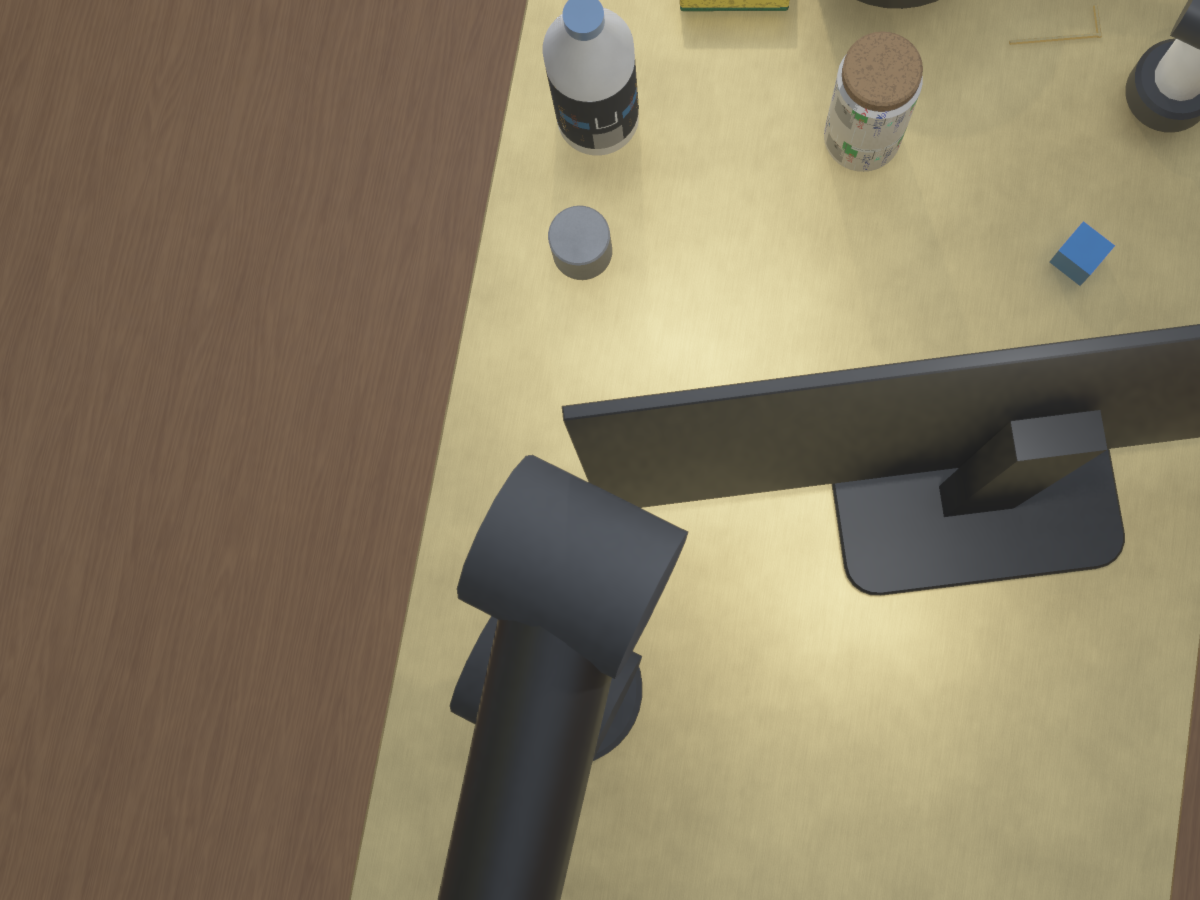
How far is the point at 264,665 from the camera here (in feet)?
6.924

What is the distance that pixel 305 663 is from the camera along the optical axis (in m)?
2.108

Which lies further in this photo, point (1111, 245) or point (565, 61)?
point (1111, 245)

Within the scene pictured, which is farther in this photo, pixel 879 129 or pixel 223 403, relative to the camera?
pixel 223 403

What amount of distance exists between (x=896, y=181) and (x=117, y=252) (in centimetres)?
135.9

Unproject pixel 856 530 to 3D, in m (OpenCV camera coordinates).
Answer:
(0.202, 0.064, 1.201)

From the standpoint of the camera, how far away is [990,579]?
118.9 cm

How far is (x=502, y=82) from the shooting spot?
7.345ft

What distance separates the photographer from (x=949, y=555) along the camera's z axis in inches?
46.98

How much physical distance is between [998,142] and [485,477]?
1.660ft

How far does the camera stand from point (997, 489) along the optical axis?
1.062 metres

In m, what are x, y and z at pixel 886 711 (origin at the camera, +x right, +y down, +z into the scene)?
(0.223, 0.204, 1.185)

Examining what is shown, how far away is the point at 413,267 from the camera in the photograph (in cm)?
219.7

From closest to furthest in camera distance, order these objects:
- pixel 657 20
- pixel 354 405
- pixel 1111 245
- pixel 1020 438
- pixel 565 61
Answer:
pixel 1020 438 < pixel 565 61 < pixel 1111 245 < pixel 657 20 < pixel 354 405

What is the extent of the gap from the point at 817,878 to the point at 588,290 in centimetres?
50.1

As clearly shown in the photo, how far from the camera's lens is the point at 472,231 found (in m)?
2.202

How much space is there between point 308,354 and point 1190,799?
4.435 feet
